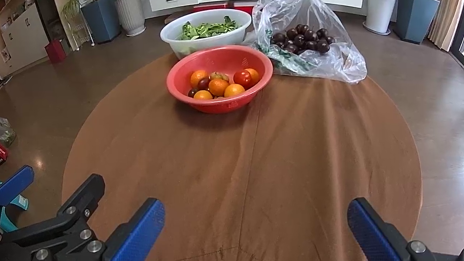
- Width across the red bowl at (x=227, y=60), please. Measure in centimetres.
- I'd say 18 centimetres.
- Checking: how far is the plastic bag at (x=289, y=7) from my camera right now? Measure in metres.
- Roughly 0.44 metres from the viewpoint.
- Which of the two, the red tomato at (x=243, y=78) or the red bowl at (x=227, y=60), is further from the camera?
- the red bowl
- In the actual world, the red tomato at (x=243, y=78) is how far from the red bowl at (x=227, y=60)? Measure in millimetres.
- My estimate is 107 millimetres.
